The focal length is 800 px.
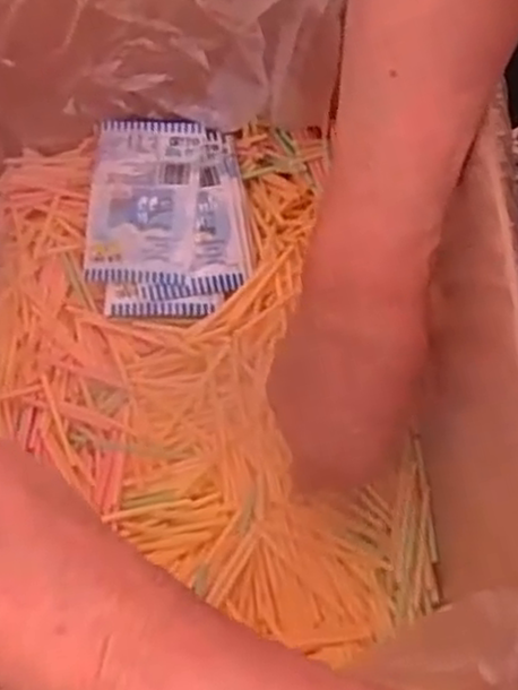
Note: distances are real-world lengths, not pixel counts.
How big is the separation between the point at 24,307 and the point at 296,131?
0.206m

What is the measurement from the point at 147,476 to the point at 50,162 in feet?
0.730

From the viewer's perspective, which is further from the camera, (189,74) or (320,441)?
(189,74)

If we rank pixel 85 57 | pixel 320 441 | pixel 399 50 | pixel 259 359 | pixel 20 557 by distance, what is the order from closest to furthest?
pixel 20 557
pixel 399 50
pixel 320 441
pixel 85 57
pixel 259 359

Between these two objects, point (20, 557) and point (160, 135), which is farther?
point (160, 135)

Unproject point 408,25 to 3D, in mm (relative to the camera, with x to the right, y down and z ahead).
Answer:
(57, -121, 294)

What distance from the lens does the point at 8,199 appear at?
51.7cm

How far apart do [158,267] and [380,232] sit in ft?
0.597

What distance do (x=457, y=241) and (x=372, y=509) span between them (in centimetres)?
16.5

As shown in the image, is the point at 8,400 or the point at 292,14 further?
the point at 8,400

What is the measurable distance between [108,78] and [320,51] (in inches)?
5.11

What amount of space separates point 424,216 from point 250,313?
0.175 m

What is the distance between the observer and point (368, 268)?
1.099 feet

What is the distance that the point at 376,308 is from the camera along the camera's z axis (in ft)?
1.116

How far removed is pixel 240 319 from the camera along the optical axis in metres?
0.481

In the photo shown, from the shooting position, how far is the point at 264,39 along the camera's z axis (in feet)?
1.275

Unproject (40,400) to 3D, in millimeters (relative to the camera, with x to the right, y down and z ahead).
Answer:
(-130, 32, 476)

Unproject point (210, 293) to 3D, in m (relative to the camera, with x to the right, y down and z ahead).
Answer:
(-0.030, -0.032, 0.485)

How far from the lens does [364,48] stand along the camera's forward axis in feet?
0.994

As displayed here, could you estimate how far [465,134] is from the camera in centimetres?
31.6

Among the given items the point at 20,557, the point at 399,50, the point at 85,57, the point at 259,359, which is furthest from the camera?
the point at 259,359

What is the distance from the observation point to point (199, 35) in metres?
0.420

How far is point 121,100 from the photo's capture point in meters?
0.484
